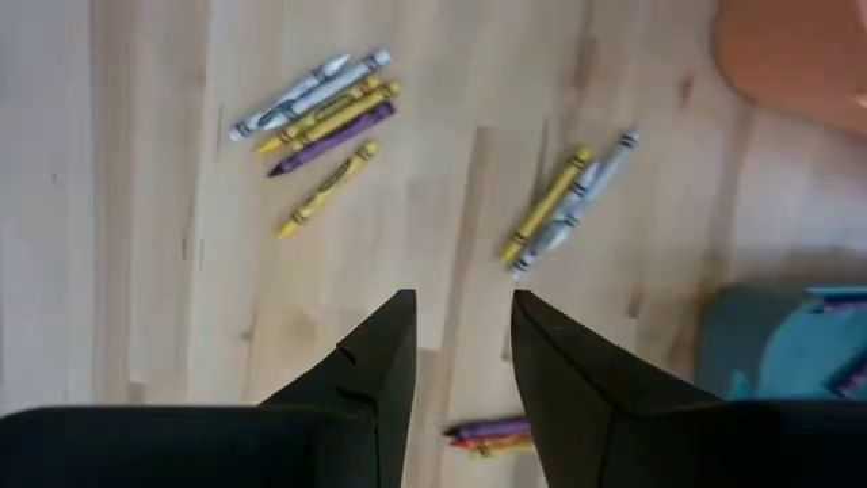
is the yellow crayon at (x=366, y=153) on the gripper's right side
nope

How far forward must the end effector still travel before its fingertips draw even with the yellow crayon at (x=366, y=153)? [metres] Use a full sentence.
The yellow crayon at (x=366, y=153) lies ahead of the gripper tips, along the gripper axis, by 0.187 m.

